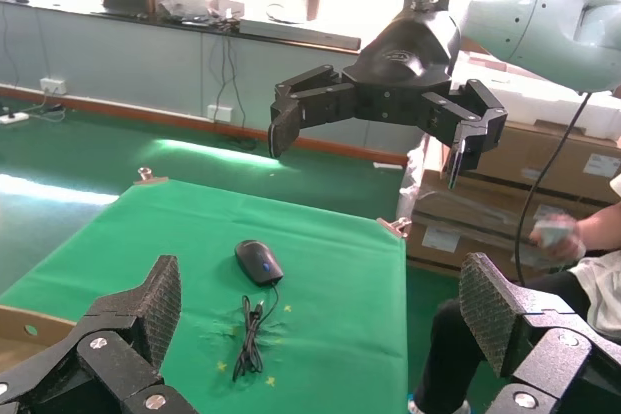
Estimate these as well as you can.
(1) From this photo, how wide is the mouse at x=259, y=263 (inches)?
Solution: About 2.3 inches.
